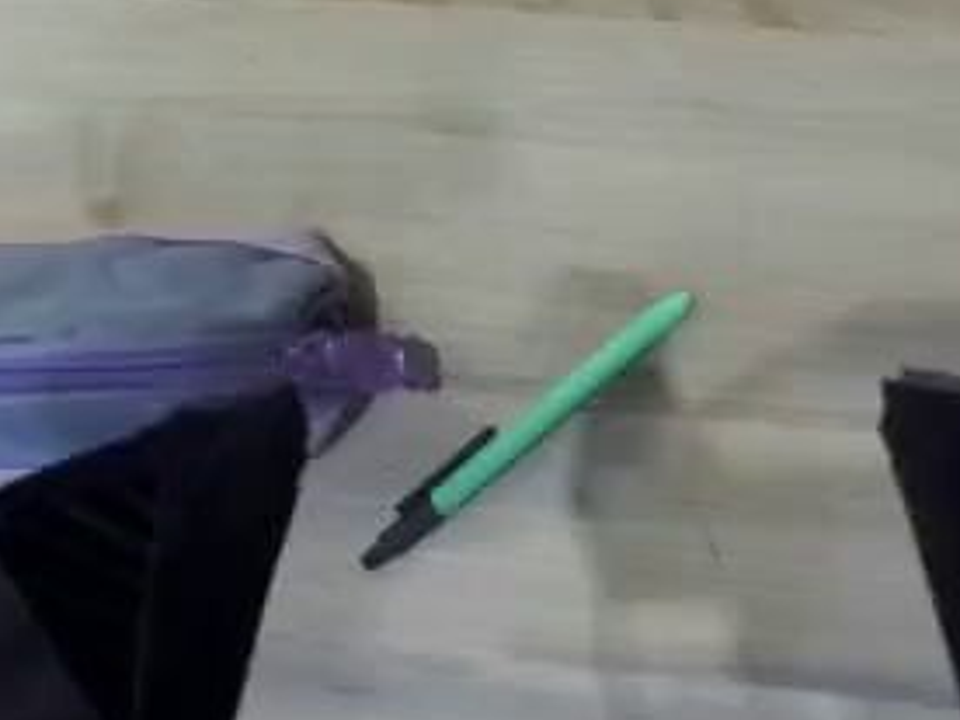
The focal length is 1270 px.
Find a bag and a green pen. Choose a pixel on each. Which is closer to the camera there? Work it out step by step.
Bag: at (15, 353), depth ≈ 36.2 cm
Green pen: at (526, 433), depth ≈ 43.6 cm
Comparison: 36.2 < 43.6
Closer to the camera: bag
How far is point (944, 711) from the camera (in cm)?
42.1
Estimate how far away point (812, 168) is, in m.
0.437
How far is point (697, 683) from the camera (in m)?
0.431
